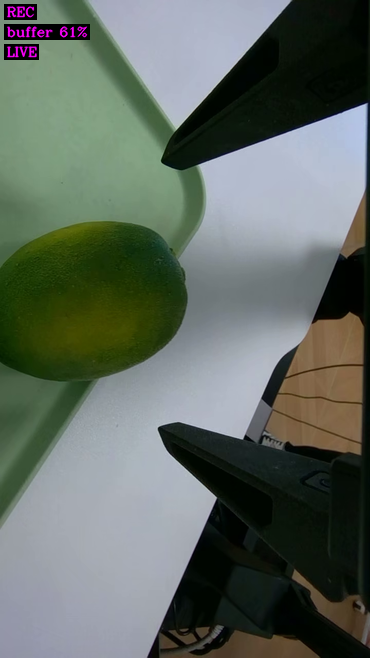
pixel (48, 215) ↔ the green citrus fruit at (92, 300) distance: 74 millimeters
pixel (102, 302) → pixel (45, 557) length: 139 millimeters
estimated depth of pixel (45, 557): 165 millimeters
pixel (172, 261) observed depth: 139 millimeters
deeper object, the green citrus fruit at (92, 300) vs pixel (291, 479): the green citrus fruit at (92, 300)
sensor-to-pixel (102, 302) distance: 117 millimeters
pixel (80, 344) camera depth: 117 millimeters
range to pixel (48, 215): 162 millimeters
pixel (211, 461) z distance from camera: 90 millimeters
